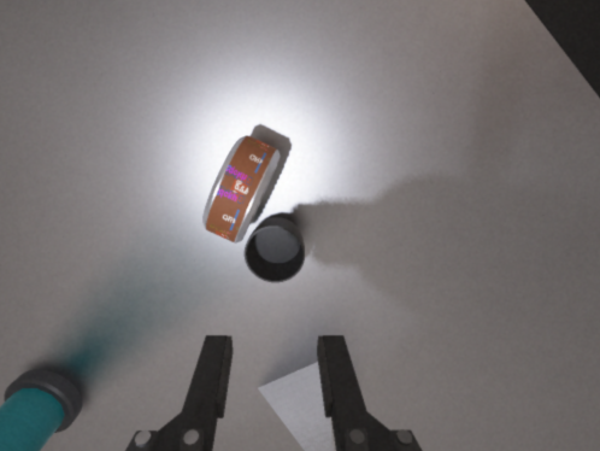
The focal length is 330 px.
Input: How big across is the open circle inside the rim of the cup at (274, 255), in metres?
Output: 0.052
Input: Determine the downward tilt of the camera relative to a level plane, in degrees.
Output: 73
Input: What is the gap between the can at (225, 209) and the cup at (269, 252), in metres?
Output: 0.004
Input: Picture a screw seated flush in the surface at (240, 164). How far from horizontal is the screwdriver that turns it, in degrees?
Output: 53
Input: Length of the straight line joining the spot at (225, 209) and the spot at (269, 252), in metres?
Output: 0.106
